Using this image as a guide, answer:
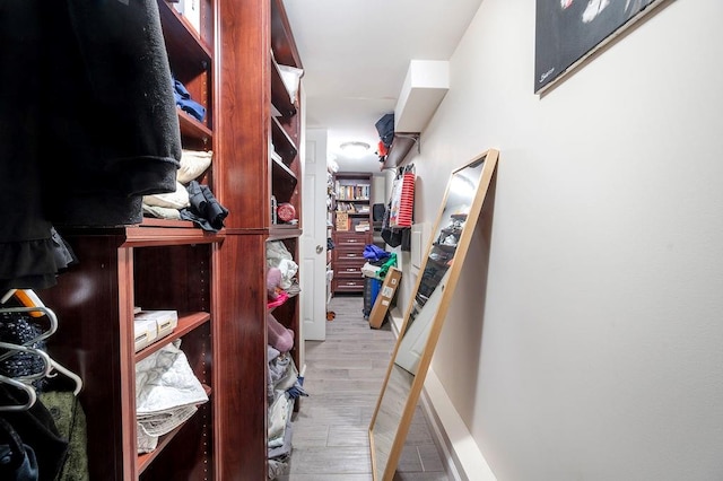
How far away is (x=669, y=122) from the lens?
1.80 feet

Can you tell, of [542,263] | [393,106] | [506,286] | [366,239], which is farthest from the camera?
[366,239]

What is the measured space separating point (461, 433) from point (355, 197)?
14.5 feet

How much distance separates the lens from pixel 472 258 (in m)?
1.46

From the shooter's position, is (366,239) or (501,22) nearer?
(501,22)

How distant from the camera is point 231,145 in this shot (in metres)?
1.14

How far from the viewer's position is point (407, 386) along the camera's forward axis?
139 centimetres

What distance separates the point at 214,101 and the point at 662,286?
4.57 feet

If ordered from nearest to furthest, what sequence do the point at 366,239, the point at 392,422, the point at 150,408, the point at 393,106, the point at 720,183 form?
the point at 720,183
the point at 150,408
the point at 392,422
the point at 393,106
the point at 366,239

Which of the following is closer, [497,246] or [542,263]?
[542,263]

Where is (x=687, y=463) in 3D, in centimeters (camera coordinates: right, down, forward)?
(58, 40, 51)

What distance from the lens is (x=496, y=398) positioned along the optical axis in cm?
118

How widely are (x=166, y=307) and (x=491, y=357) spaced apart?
4.31 feet

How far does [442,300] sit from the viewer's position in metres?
1.20

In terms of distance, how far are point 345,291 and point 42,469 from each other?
476 cm

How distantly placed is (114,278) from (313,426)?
1.55 m

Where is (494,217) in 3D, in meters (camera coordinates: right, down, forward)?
(0.58, -0.10, 1.25)

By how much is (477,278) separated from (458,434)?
796 mm

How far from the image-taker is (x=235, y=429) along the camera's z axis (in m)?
1.14

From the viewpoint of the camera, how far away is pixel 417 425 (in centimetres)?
179

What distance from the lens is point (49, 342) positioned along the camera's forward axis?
0.66 meters

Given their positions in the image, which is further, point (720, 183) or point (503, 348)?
point (503, 348)

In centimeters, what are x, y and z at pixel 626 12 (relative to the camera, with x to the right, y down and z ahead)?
(57, -49, 61)
